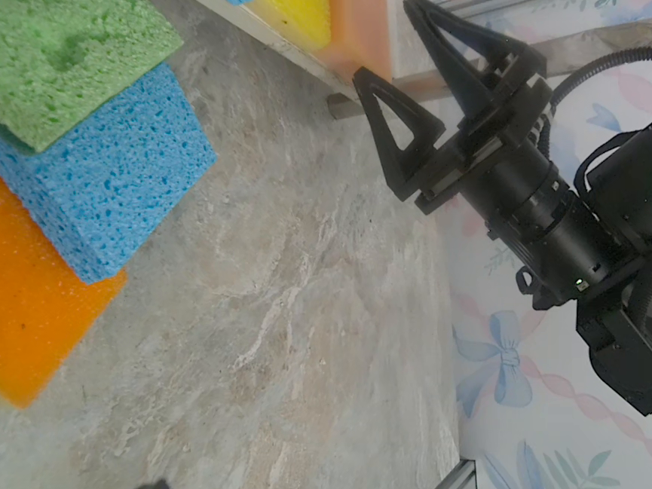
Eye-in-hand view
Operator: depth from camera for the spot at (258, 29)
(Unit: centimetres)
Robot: The spot at (258, 29) is at a depth of 31.4 centimeters.
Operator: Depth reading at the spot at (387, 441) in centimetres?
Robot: Seen from the camera, the spot at (387, 441) lies at a depth of 55.1 centimeters.
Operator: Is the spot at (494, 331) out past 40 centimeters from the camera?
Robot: Yes
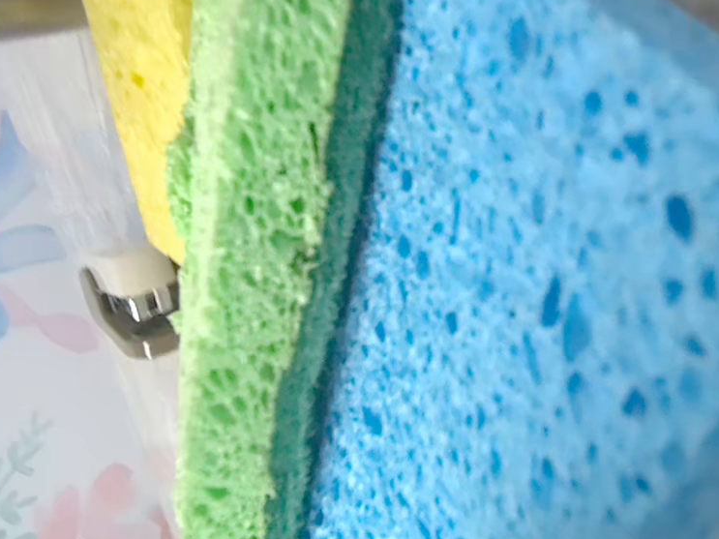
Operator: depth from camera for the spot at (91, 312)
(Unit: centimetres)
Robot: The spot at (91, 312) is at a depth of 33.3 centimeters.
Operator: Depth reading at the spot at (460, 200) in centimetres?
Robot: Seen from the camera, the spot at (460, 200) lies at a depth of 8.2 centimeters.
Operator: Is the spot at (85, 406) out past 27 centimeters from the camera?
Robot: Yes
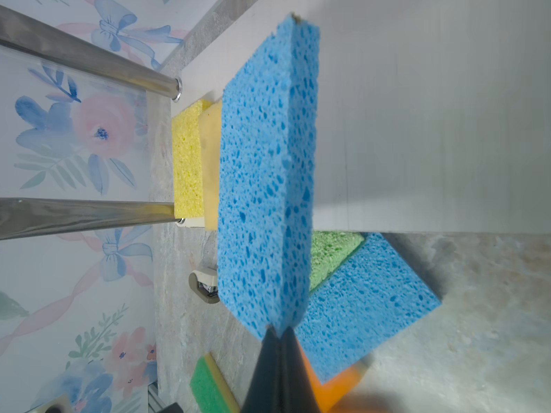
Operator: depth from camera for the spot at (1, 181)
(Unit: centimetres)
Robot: The spot at (1, 181) is at a depth of 44.3 centimeters.
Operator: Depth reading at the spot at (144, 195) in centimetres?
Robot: Seen from the camera, the spot at (144, 195) lies at a depth of 62.5 centimeters.
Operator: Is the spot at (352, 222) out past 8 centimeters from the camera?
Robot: Yes
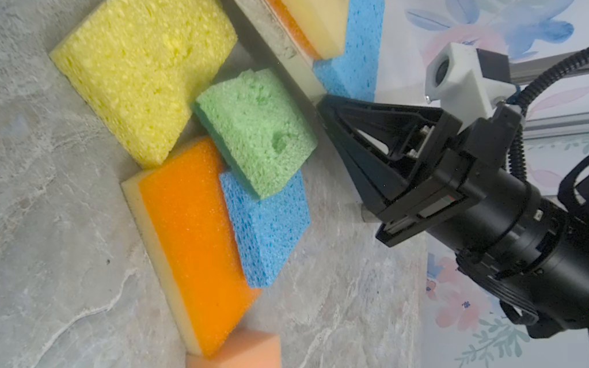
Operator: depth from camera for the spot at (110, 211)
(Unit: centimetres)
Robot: The spot at (110, 211) is at a depth of 19.4 centimeters.
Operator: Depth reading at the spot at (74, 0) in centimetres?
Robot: Seen from the camera, the spot at (74, 0) lies at a depth of 18.3 centimeters.
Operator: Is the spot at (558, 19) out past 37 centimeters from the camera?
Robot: Yes
